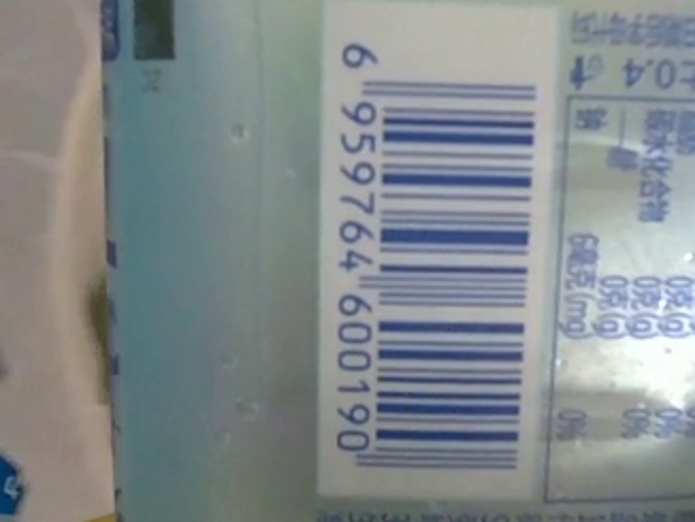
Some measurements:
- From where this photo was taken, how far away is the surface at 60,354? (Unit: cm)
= 14.9
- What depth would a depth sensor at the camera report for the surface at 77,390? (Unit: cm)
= 14.8
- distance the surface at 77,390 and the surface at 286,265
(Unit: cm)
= 10.3
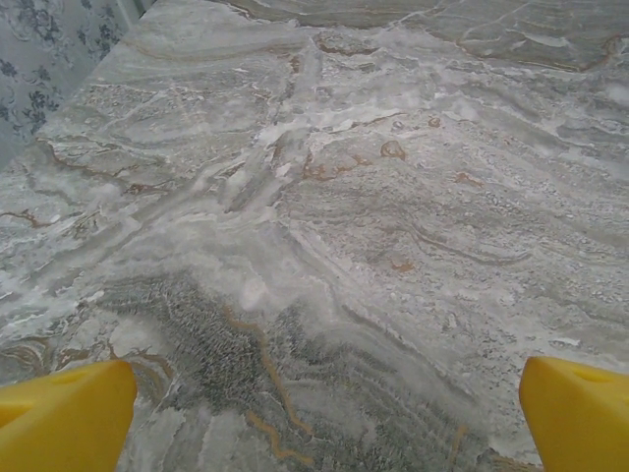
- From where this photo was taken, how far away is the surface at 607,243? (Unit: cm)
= 16.5
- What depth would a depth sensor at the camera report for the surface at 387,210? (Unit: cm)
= 18.7
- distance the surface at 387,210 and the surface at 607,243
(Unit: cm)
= 9.6
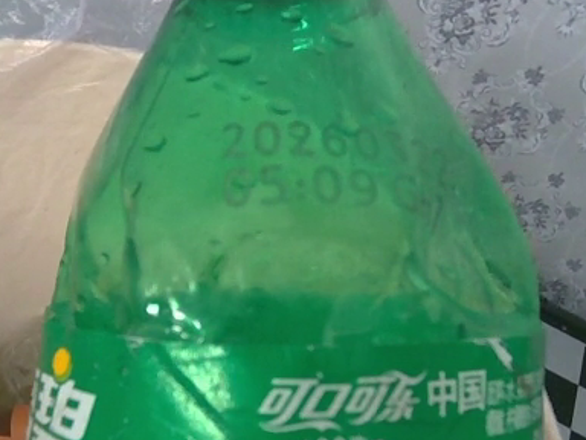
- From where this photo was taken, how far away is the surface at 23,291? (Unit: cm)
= 27.1
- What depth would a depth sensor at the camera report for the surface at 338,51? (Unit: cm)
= 6.8
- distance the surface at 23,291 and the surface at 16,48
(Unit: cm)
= 13.2
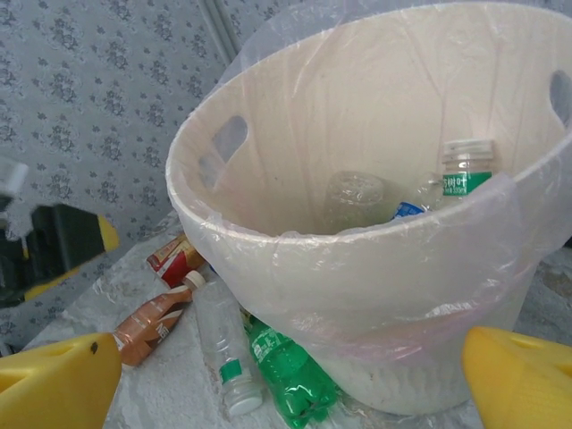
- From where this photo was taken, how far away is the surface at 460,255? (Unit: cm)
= 13.5
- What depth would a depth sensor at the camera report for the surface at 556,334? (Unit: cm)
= 35.3
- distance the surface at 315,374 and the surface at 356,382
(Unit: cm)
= 7.5
